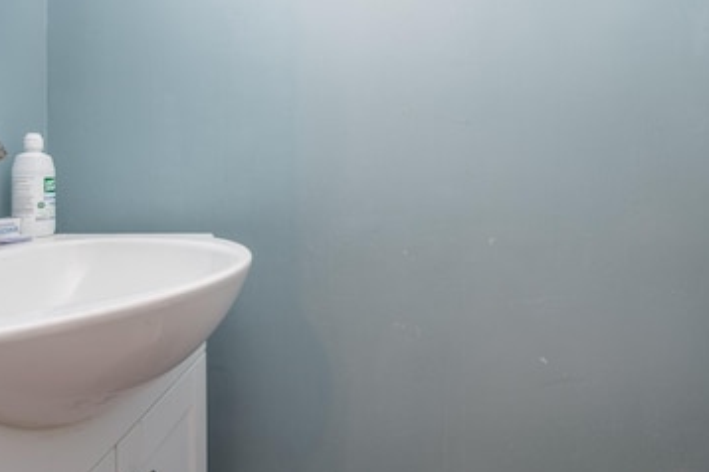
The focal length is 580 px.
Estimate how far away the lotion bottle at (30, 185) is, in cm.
96.5
